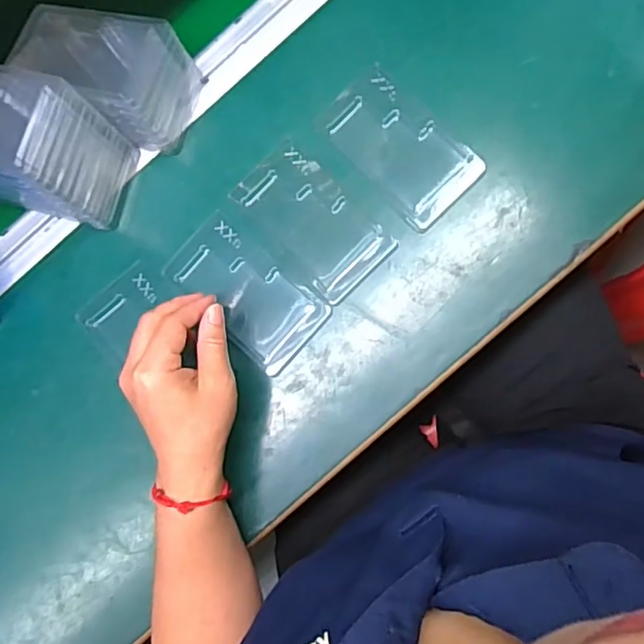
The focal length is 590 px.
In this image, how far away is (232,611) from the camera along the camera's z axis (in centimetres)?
41.7

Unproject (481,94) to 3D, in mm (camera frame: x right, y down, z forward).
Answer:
(127, -180, 464)

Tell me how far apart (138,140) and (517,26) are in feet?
1.040

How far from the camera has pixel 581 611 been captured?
20.8 cm

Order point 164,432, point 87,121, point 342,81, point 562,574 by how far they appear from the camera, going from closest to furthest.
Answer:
point 562,574 < point 164,432 < point 87,121 < point 342,81

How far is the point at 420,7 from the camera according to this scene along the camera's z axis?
0.475 meters

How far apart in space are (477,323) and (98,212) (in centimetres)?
31.3

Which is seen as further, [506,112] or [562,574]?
[506,112]

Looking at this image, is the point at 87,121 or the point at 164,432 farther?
the point at 87,121

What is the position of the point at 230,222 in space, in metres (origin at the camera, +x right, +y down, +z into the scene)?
(-0.075, -0.081, 0.478)

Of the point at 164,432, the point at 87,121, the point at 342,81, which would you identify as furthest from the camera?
the point at 342,81

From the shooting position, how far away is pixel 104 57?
46.7cm

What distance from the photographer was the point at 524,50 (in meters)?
0.460

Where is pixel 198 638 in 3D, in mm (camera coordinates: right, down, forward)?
(-86, 222, 410)

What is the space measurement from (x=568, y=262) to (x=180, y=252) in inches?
12.14

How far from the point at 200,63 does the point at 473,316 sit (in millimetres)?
308

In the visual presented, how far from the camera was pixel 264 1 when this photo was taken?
496 mm

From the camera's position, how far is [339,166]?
475 mm

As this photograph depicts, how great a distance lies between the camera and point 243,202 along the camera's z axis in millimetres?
478

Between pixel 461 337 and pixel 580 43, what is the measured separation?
0.808ft

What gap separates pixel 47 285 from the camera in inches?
19.60

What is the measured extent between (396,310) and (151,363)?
0.632ft
